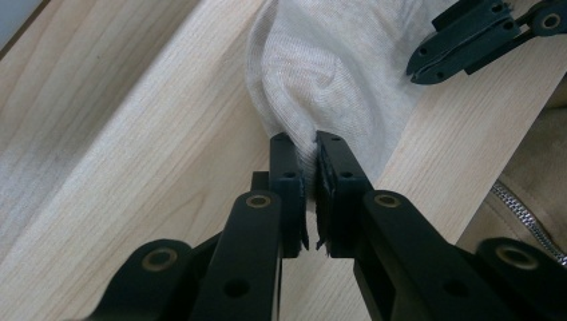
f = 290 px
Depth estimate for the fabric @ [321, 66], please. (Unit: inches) I'd estimate 5 inches.
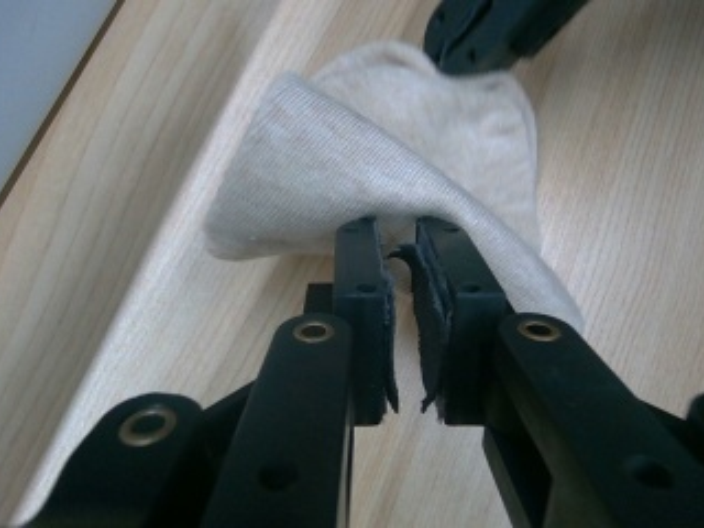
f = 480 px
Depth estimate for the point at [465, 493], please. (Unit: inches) I'd estimate 5 inches.
